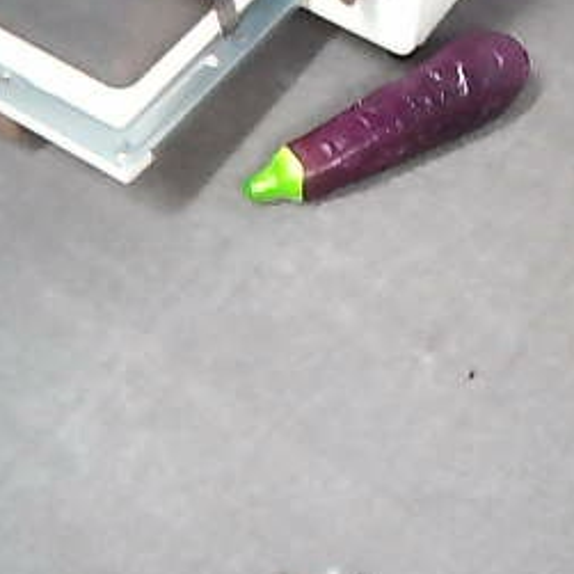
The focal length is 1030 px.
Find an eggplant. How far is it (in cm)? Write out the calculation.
Pixel: (449, 97)
Opposite edges: (277, 200), (522, 48)
Apparent size = sqrt((522 - 277)**2 + (200 - 48)**2) = 288 px
Real size ~ 15.2 cm
Depth = focal length * real size / apparent size = 1030 * 15.2 / 288 = 54.4 cm
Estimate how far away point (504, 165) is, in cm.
55.3
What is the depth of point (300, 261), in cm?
52.1
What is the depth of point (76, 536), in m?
0.451
